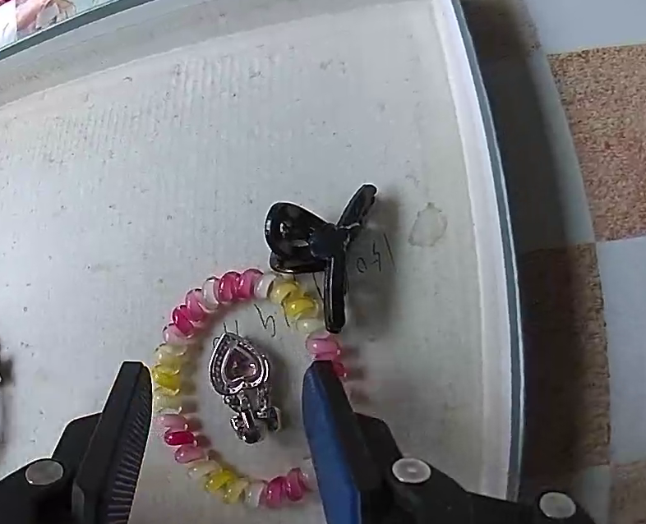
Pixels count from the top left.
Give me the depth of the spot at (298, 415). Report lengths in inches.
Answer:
5.8 in
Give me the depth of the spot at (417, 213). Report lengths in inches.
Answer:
6.0 in
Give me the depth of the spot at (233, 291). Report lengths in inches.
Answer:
6.0 in
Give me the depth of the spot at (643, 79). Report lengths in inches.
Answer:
5.6 in
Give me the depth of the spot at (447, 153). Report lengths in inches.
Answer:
6.1 in
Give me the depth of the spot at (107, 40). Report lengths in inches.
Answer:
7.1 in
